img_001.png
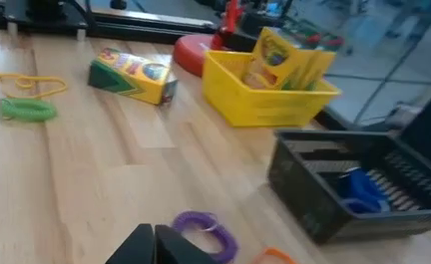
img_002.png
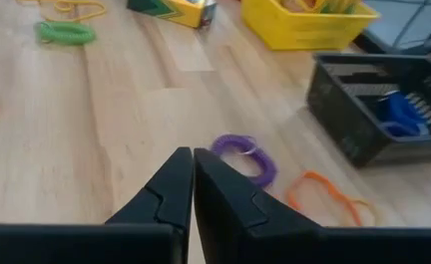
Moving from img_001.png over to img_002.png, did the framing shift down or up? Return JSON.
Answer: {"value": "down"}
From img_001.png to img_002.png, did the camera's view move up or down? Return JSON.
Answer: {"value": "down"}
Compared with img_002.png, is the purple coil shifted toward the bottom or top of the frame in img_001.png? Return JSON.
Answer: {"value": "bottom"}
